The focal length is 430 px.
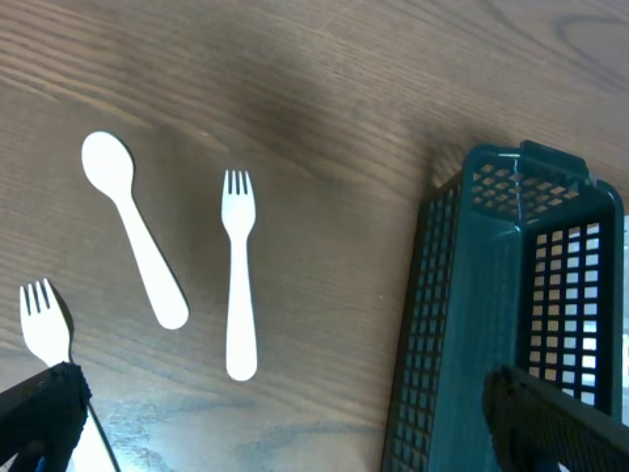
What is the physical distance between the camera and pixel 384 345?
34.2cm

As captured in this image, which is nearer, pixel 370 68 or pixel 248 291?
pixel 248 291

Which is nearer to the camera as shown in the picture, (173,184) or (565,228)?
(173,184)

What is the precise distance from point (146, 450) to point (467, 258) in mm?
291

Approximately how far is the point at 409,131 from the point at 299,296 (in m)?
0.181

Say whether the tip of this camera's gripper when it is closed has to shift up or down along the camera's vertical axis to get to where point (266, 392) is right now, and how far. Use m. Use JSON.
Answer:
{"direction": "down", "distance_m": 0.081}

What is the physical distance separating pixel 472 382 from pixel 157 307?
0.254 meters

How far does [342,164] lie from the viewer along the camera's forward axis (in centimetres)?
36.4

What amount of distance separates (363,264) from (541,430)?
10.91 inches

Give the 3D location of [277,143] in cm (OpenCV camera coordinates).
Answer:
(-3.2, -7.7, 35.2)

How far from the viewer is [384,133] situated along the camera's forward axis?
38.2cm

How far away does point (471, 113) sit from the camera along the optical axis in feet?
1.352

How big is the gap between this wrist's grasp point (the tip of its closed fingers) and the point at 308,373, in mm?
236

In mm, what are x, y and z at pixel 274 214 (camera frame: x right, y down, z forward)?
(-33, -17, 339)

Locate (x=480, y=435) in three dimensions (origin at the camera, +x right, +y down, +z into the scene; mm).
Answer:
(130, 158, 344)

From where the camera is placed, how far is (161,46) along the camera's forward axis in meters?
0.342

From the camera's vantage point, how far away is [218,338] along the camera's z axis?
30.7cm

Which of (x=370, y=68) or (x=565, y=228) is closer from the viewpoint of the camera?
(x=565, y=228)

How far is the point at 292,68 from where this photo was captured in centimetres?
37.0

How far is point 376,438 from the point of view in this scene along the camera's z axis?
1.064 feet

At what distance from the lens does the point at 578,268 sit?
0.331 metres

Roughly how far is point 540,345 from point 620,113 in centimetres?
28.1

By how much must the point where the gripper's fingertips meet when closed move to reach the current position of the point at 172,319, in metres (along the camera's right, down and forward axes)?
(-0.095, 0.026, 0.206)

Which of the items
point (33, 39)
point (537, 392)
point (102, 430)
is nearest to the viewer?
point (537, 392)

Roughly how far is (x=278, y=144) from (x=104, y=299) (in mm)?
180

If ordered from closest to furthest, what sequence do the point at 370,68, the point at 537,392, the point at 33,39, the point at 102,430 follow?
1. the point at 537,392
2. the point at 102,430
3. the point at 33,39
4. the point at 370,68

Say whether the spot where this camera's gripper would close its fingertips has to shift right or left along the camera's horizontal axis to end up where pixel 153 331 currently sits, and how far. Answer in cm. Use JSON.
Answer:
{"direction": "left", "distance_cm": 10.7}
